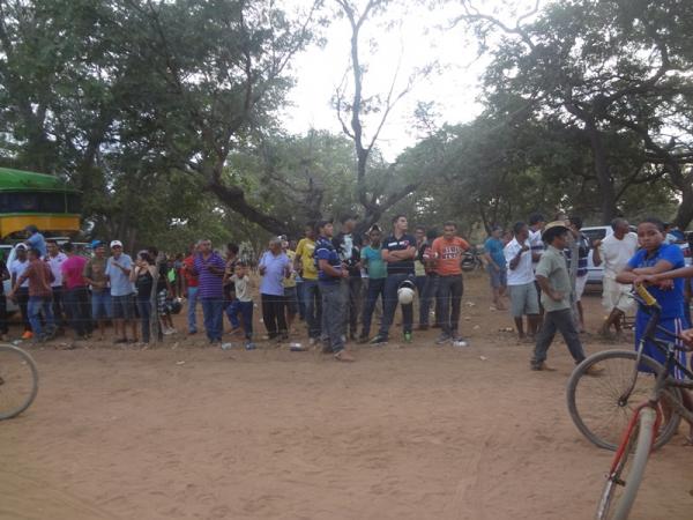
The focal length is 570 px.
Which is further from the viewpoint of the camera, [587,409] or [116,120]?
[116,120]

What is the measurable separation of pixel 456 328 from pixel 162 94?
7.29 metres

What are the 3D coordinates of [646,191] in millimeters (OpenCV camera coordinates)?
(12333, -2828, 23281)

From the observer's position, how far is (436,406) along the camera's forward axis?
225 inches

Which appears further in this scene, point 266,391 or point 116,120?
point 116,120

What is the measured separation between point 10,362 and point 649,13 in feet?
48.4

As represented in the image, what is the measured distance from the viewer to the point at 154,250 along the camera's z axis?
12.7 metres

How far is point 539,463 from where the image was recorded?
422 centimetres

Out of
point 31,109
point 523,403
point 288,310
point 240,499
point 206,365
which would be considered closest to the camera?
point 240,499

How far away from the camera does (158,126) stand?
11602mm

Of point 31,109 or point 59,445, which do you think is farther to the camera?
point 31,109

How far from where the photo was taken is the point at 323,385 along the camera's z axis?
6750 mm

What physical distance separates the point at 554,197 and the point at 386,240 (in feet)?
48.1

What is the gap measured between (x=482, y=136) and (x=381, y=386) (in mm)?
7551

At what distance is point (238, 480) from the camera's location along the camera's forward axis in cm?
412

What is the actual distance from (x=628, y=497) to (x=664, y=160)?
17.6 meters

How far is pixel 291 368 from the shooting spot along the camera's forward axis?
7723 millimetres

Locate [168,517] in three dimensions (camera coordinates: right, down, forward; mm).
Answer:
(-1137, 1638, 3605)

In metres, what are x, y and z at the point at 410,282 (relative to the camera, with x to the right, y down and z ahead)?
(1.03, 0.36, 9.09)

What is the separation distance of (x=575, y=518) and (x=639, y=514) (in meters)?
0.39

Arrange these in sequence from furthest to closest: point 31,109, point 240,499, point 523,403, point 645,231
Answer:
point 31,109 > point 523,403 > point 645,231 > point 240,499

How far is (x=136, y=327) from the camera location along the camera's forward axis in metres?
10.8

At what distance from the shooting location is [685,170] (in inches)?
811
